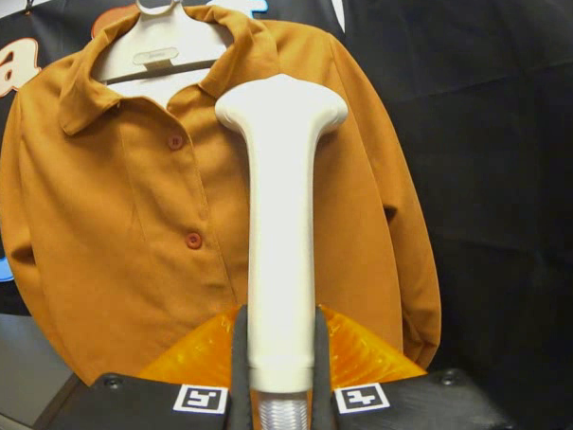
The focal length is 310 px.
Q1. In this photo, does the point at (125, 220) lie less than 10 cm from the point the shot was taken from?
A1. no

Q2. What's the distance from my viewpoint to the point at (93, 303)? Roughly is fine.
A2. about 25 cm

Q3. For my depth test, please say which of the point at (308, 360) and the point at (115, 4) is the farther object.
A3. the point at (115, 4)

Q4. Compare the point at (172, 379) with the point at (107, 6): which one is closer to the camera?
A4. the point at (172, 379)

